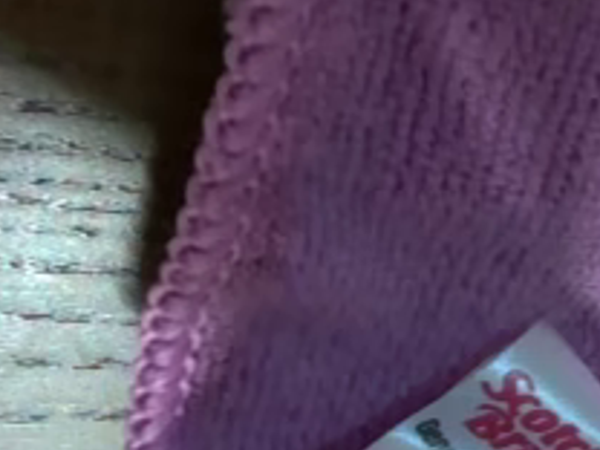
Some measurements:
<question>What depth would a depth sensor at the camera report for the spot at (145, 154)?
a. 12.4 inches b. 3.1 inches c. 24.8 inches d. 6.2 inches</question>
<answer>b</answer>
<question>Could you tell me how far apart the spot at (546, 364) and the spot at (21, 36) really are?
a. 8.3 inches b. 4.4 inches c. 15.6 inches d. 2.4 inches</question>
<answer>d</answer>
<question>Estimate, in the real 3D scene, the distance from the spot at (385, 301) to the spot at (145, 154).
a. 0.5 inches b. 1.0 inches c. 1.9 inches d. 3.7 inches</question>
<answer>b</answer>
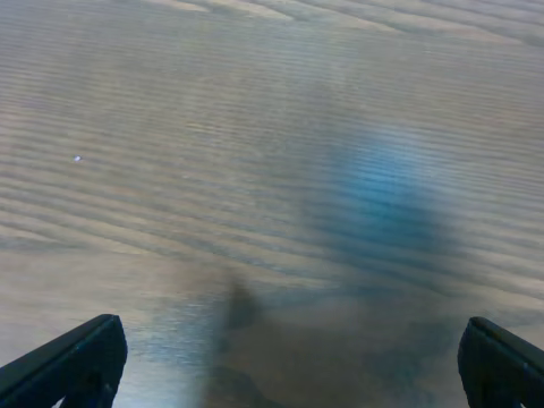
<question>What depth would a depth sensor at the camera report for the spot at (294, 127)?
a. 8.5 inches b. 13.4 inches c. 3.4 inches d. 5.4 inches</question>
<answer>a</answer>
<question>Could you tell me how far apart the spot at (309, 17) and the spot at (353, 319) really are?
a. 17.5 inches b. 11.9 inches c. 8.1 inches</question>
<answer>c</answer>
<question>Estimate, in the real 3D scene, the distance from the spot at (507, 226) to the spot at (176, 178).
a. 6.9 inches b. 1.2 inches c. 3.9 inches d. 2.2 inches</question>
<answer>a</answer>
